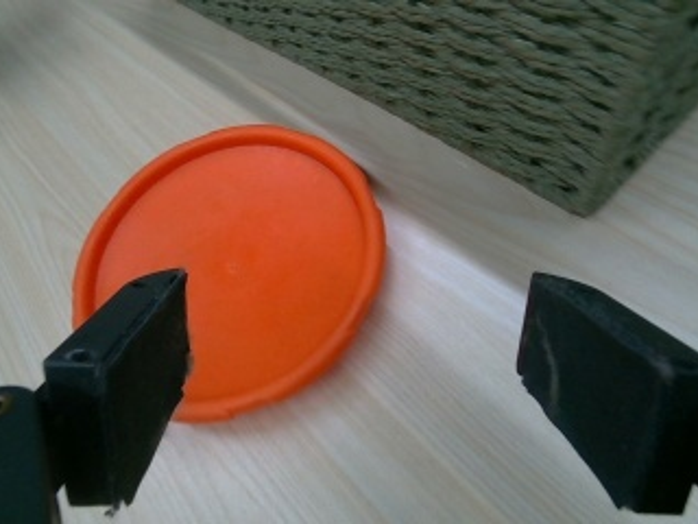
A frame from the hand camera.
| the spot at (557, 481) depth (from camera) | 16.5cm. |
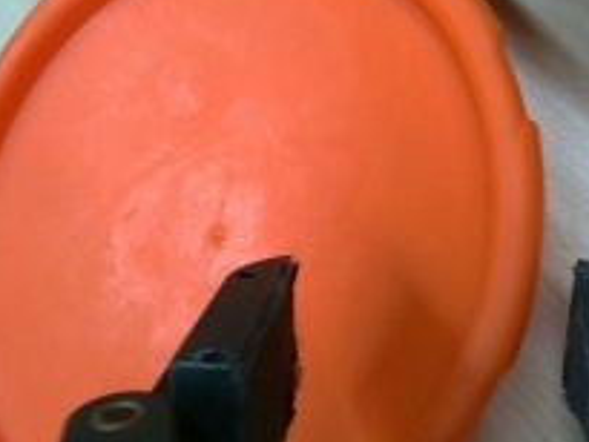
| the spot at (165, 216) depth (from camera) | 15.3cm. |
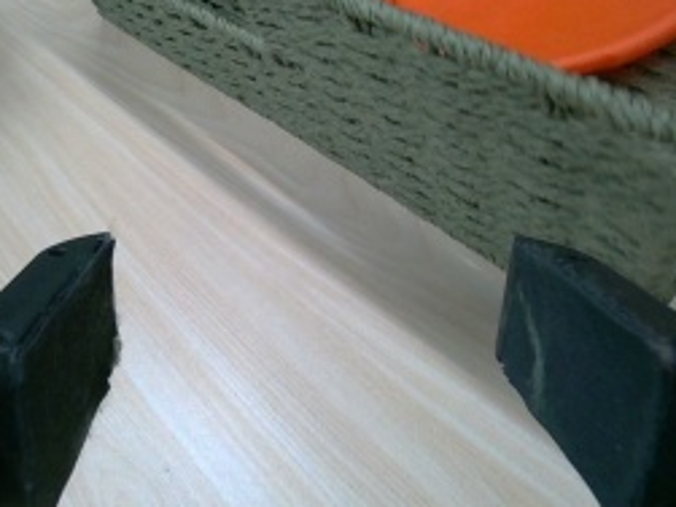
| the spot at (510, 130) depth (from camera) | 15.4cm. |
